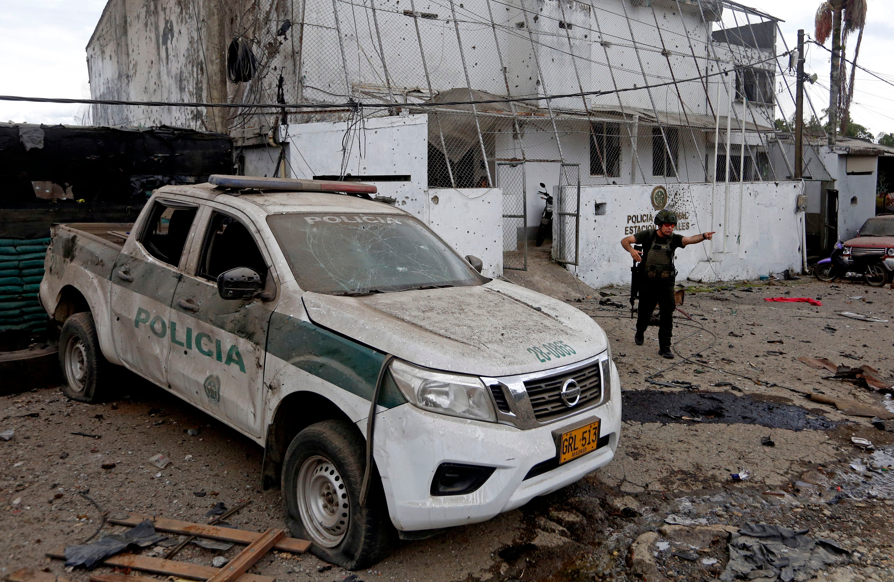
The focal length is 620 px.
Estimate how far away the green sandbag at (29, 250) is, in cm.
673.4
